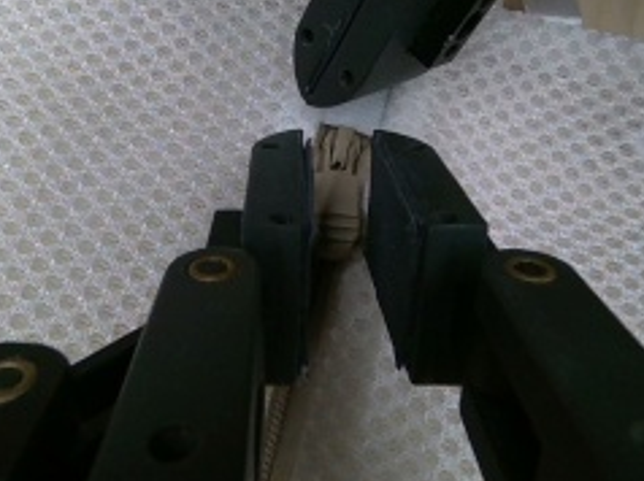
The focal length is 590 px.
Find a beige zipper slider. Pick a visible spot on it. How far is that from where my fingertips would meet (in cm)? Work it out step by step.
Where the fingertips would meet: pixel (347, 220), depth: about 11.4 cm
Beige zipper slider: pixel (339, 187), depth: about 10.1 cm
Ahead = object depth - fingertip depth = 10.1 - 11.4 = -1.3 cm
Right of the fingertips: about -0.2 cm
Down from the fingertips: about -0.6 cm
Straight-line distance = sqrt(ahead^2 + right^2 + down^2) = sqrt((-1.3)^2 + (-0.2)^2 + (-0.6)^2) = 1.4 cm
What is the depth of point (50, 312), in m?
0.105
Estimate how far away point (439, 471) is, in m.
0.104
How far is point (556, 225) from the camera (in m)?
0.118
